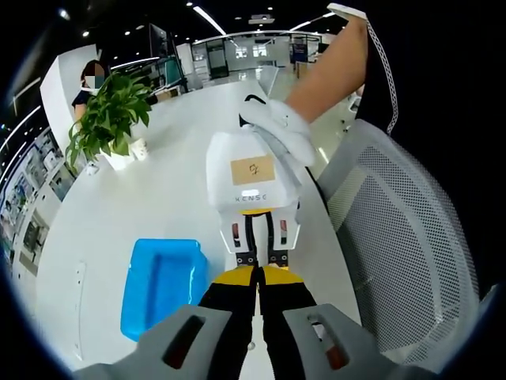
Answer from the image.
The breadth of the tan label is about 1.6 cm.
